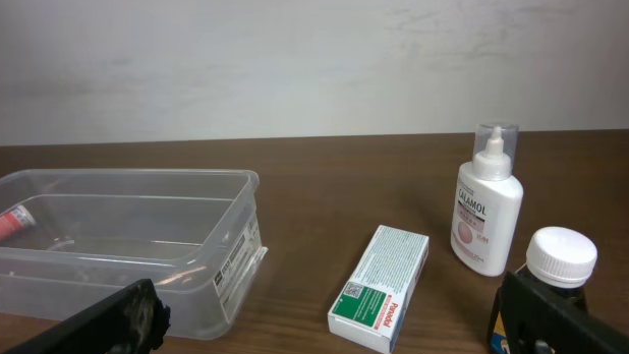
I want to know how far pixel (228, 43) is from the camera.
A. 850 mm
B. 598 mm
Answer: B
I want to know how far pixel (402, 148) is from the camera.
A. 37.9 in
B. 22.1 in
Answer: B
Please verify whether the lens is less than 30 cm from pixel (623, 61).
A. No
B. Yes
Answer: A
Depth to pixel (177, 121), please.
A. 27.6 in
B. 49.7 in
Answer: A
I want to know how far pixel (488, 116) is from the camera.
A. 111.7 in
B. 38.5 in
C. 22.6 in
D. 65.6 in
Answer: C
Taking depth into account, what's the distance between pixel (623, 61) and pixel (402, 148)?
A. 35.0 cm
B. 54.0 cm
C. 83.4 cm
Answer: A
